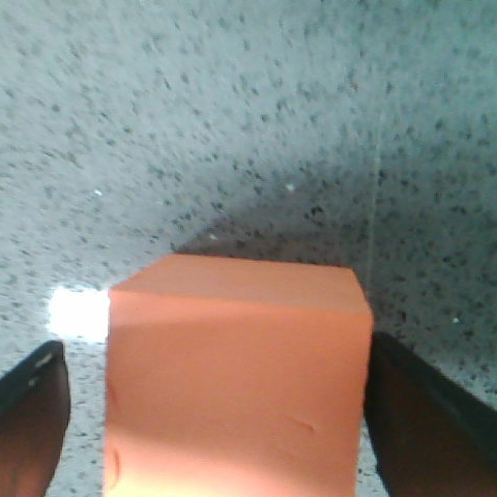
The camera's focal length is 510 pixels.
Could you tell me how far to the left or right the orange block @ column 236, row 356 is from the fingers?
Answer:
0.2 centimetres right.
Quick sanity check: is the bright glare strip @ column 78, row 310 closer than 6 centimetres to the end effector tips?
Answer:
Nope.
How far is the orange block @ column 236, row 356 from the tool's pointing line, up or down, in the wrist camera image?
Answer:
0.6 centimetres up.
